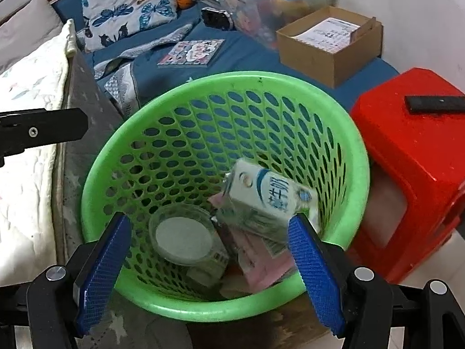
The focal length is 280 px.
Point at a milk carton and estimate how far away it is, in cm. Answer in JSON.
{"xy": [261, 201], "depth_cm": 28.2}
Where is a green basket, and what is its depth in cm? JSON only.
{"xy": [175, 150], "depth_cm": 37.0}
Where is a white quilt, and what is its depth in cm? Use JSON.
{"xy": [2, 240], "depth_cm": 20.2}
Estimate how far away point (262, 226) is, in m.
0.290
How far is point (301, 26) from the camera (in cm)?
76.5
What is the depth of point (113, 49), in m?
1.325
